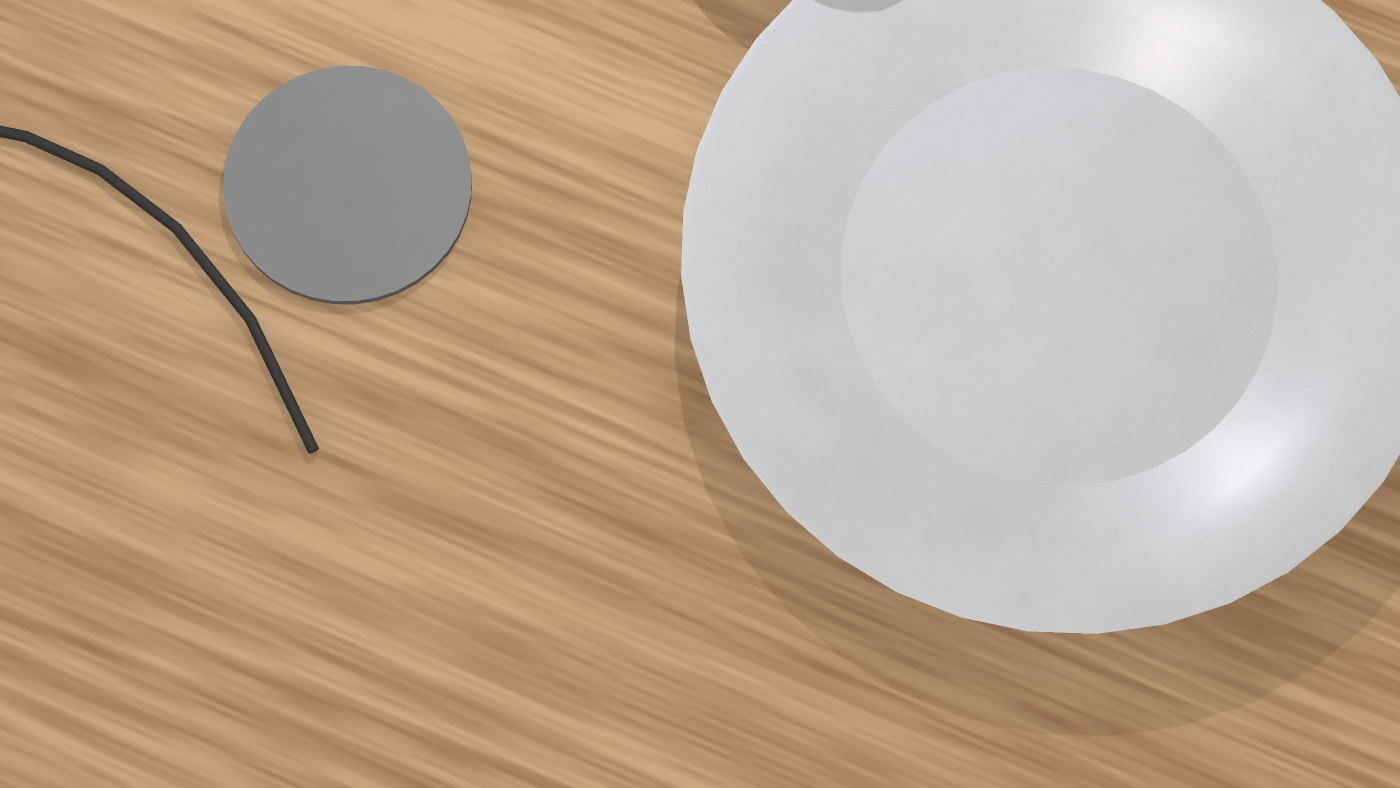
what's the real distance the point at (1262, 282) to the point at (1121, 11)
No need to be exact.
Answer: Around 0.1 meters.
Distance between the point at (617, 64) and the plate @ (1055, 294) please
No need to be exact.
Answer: Around 0.2 meters.
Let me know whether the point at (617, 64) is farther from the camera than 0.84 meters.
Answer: Yes.
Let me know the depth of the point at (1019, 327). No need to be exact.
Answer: Around 1.3 meters.
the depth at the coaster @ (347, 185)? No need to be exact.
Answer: Around 1.3 meters.
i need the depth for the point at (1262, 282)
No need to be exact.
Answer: Around 1.3 meters.
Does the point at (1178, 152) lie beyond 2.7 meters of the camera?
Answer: No.
